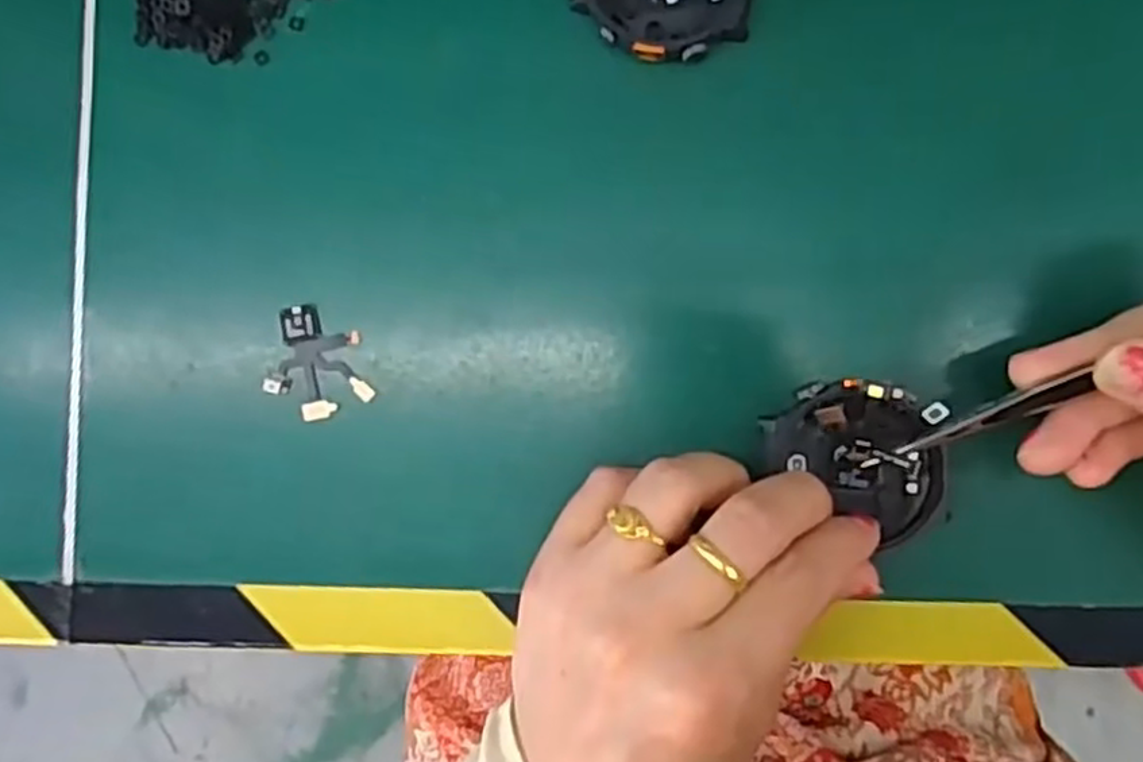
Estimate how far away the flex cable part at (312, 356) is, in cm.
27.1
